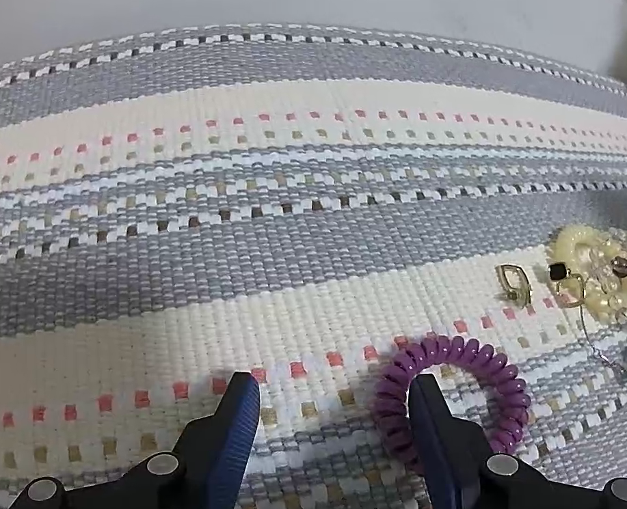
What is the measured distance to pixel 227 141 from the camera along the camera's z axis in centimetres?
18.6

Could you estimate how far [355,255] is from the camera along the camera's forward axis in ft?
0.54

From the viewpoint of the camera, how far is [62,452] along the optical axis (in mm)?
103

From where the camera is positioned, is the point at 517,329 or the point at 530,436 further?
the point at 517,329

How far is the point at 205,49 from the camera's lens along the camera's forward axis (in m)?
0.22

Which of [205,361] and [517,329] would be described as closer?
[205,361]

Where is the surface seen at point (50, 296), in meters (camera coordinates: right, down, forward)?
(-0.096, 0.014, 0.133)

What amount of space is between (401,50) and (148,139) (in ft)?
0.56

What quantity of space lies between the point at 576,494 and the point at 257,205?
5.85 inches

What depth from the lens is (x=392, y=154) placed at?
7.94 inches

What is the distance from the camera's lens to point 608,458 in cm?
12.3

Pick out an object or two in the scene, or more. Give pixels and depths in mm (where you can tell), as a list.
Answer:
- cream spiral tie (573, 244)
- purple spiral hair tie (477, 356)
- gold earring (515, 283): 168 mm
- striped woven mat (210, 189): 171 mm

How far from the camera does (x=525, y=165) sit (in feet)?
0.73

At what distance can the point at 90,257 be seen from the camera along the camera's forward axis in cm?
14.5

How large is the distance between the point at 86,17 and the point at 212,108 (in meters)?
0.12

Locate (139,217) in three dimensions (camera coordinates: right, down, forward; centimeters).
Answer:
(-7.0, -1.5, 15.8)

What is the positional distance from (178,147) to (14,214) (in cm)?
8.0

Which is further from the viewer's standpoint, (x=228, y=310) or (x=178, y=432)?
(x=228, y=310)
